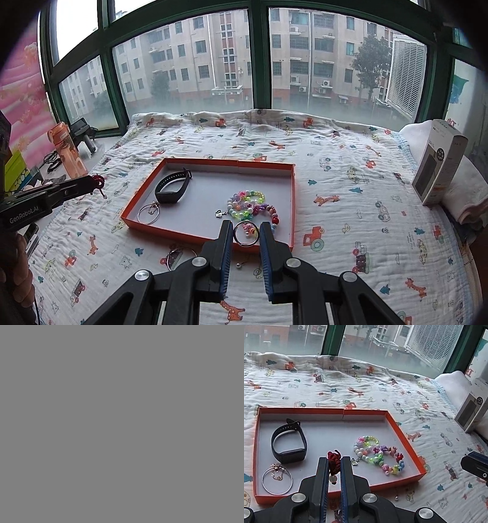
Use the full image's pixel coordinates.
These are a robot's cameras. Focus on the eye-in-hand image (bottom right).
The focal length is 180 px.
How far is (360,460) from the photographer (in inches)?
13.62

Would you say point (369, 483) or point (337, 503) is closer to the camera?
point (337, 503)

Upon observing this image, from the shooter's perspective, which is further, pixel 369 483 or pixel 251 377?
pixel 251 377

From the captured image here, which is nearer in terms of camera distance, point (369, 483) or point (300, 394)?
point (369, 483)

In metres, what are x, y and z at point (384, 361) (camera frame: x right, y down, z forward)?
(0.080, -0.244, 0.693)

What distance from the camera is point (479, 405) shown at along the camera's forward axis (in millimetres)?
513

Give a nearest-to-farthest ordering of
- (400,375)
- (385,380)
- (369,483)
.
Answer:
(369,483) → (385,380) → (400,375)

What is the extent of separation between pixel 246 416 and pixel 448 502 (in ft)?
1.50

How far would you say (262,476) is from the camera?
0.24 metres

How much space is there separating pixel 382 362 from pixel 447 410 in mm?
313

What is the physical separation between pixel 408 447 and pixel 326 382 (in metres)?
0.28

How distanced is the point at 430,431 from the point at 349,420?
246 mm

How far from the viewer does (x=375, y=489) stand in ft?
0.95

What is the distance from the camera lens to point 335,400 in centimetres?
46.3

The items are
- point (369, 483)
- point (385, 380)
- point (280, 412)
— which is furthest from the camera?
point (385, 380)

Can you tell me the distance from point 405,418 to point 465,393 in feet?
1.21

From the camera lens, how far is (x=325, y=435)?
1.188ft

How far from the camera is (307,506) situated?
7.3cm

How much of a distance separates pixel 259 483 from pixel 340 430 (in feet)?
0.67

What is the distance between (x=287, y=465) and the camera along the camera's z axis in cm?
27.9

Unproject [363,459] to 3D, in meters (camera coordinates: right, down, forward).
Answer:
(-0.004, 0.068, 0.346)

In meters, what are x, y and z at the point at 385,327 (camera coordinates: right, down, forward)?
(0.080, -0.343, 0.592)

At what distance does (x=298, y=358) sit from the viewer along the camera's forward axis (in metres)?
0.51
